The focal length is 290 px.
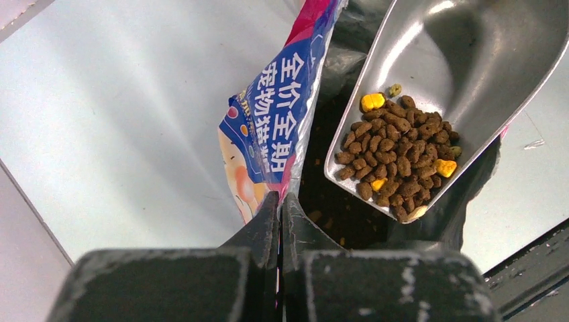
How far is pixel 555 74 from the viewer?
1.320ft

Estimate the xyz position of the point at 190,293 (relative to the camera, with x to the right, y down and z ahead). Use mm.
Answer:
(-10, 14, 31)

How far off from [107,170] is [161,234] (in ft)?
0.421

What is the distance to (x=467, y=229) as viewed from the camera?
410 mm

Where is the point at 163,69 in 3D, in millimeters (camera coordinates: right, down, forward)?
(-185, -138, 430)

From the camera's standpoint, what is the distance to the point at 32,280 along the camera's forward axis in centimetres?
41.8

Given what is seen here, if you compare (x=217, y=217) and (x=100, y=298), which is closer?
(x=100, y=298)

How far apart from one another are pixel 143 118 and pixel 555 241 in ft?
2.032

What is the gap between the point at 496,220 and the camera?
1.337 ft

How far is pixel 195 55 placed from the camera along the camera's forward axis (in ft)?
1.402

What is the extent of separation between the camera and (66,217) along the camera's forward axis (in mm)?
442

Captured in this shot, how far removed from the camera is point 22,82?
1.451 ft

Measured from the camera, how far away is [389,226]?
12.89 inches

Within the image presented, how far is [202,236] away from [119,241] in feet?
0.425

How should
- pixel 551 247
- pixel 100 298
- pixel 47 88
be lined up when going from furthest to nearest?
pixel 47 88 > pixel 551 247 > pixel 100 298

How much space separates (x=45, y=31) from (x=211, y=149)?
0.318m

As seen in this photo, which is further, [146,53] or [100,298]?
[146,53]
